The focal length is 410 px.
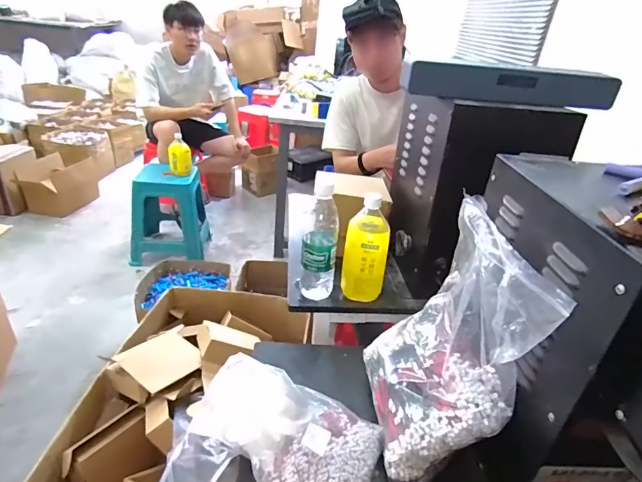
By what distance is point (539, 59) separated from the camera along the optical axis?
2010 mm

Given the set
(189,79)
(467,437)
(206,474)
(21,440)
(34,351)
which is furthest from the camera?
(189,79)

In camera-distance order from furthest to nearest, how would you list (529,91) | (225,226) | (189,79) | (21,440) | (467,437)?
(225,226) → (189,79) → (21,440) → (529,91) → (467,437)

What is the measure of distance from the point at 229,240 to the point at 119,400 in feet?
5.39

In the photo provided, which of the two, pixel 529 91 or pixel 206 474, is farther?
pixel 206 474

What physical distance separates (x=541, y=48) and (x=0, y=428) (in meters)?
2.65

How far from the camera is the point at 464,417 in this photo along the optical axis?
48.5 centimetres

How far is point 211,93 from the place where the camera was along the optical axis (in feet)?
8.19

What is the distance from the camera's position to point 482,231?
0.53 metres

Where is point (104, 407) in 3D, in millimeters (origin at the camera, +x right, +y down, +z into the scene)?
(-521, 400, 986)

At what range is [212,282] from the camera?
175.8 centimetres

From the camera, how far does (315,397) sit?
59.5 cm

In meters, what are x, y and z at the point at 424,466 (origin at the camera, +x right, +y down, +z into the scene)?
(0.133, 0.288, 0.523)

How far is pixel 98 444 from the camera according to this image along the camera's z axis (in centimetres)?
84.3

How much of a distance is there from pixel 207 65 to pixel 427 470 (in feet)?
8.02

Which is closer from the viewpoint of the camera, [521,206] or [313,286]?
[521,206]

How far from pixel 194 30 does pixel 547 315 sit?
2303 millimetres

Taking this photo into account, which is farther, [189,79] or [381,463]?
[189,79]

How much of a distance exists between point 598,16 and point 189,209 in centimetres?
198.0

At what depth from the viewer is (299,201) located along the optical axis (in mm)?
1236

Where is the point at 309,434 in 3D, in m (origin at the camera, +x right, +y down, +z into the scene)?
(-0.014, 0.249, 0.527)

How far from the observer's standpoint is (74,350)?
5.126 ft

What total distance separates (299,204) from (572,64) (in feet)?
4.42
